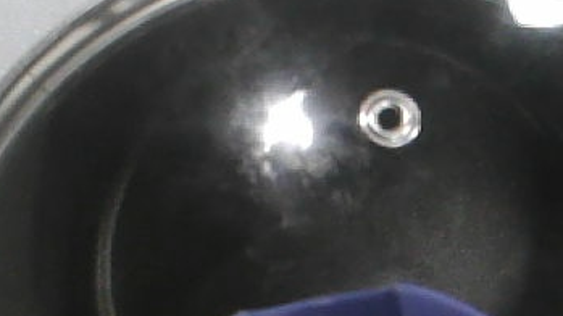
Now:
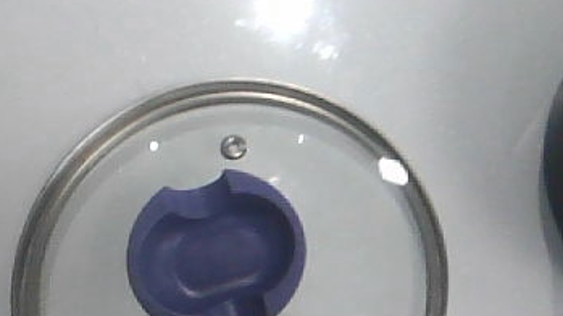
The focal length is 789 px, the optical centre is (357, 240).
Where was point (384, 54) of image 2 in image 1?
out of view
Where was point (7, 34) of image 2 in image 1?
out of view
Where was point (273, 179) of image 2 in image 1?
out of view
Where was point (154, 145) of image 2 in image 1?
out of view
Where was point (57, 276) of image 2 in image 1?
out of view
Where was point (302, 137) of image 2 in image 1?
out of view
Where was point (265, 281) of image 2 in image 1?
out of view
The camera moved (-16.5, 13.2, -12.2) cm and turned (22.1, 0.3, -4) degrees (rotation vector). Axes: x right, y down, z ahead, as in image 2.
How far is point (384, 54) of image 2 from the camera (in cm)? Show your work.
Match in image 1: out of view, so can't triangulate
Estimated depth ≈ 35.2 cm
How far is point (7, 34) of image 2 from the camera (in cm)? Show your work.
Match in image 1: out of view, so can't triangulate
Estimated depth ≈ 34.8 cm
